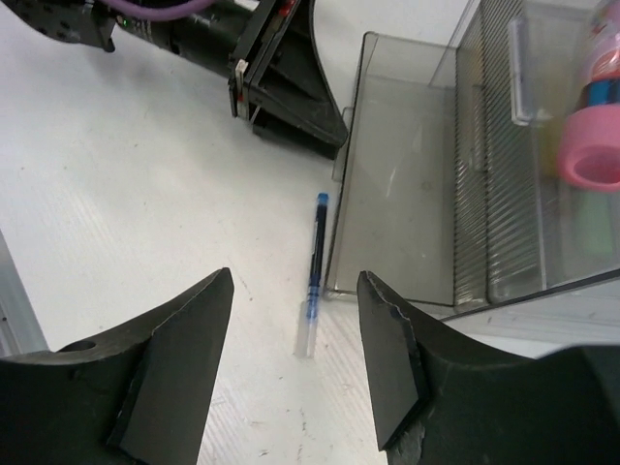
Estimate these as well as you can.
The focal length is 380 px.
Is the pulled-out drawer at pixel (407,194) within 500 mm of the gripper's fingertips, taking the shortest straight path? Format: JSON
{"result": true}

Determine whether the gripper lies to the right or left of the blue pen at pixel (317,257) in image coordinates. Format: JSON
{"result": "left"}

